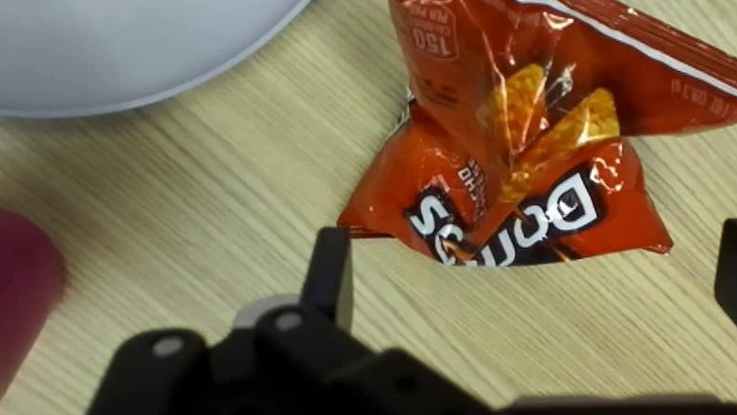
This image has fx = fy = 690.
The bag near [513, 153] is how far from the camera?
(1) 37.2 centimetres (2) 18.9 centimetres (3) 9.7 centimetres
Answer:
2
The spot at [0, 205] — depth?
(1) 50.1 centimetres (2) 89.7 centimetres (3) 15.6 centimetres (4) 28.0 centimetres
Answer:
4
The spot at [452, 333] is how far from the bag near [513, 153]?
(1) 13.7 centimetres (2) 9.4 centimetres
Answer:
1
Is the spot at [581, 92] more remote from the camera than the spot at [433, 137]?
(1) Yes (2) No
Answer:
2
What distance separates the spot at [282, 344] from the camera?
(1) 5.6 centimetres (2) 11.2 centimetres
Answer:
2
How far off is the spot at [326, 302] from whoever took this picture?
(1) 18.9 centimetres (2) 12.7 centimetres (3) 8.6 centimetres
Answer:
2
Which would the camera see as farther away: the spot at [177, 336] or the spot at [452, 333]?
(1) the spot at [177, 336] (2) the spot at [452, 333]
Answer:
2
